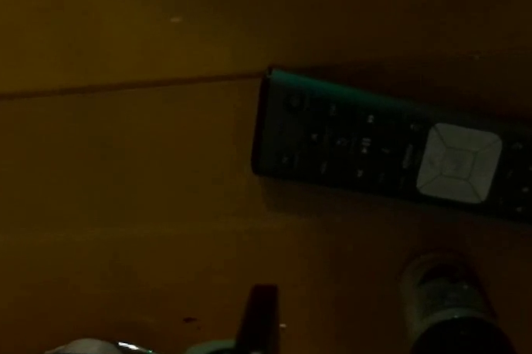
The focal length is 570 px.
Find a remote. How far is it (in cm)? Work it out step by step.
Location: (462, 159)
Endpoints: (450, 206), (467, 114)
Apparent span = sqrt((467 - 450)^2 + (206 - 114)^2) = 94 px
Actual span ≈ 4.4 cm
Distance from the camera = focal length * actual span / apparent span = 570 * 4.4 / 94 = 26.7 cm
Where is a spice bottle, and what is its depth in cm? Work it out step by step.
Location: (462, 337)
Endpoints: (409, 342), (504, 333)
Apparent span = sqrt((504 - 409)^2 + (342 - 333)^2) = 95 px
Actual span ≈ 3.8 cm
Distance from the camera = focal length * actual span / apparent span = 570 * 3.8 / 95 = 22.8 cm
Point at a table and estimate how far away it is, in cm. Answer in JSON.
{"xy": [22, 159], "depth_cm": 30.2}
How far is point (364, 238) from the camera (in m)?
0.306
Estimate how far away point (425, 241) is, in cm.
30.4
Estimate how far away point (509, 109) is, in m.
0.277
